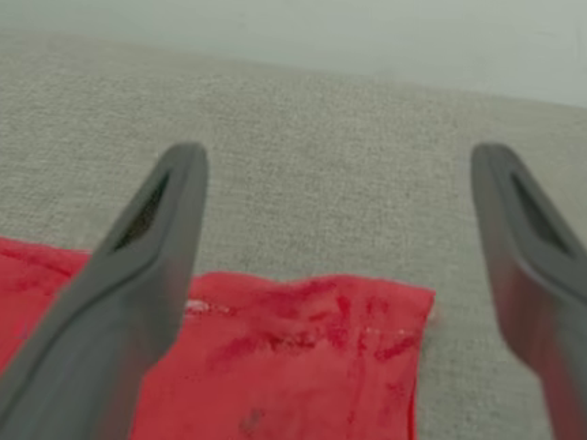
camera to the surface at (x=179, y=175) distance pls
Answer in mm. Roughly 100 millimetres.
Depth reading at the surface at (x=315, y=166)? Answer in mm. 280 millimetres, roughly.
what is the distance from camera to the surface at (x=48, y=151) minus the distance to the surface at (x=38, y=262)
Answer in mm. The surface at (x=48, y=151) is 53 millimetres farther back.
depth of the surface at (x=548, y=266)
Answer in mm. The camera is 80 millimetres from the surface at (x=548, y=266).
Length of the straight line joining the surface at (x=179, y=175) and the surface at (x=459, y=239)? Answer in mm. They're about 169 millimetres apart.
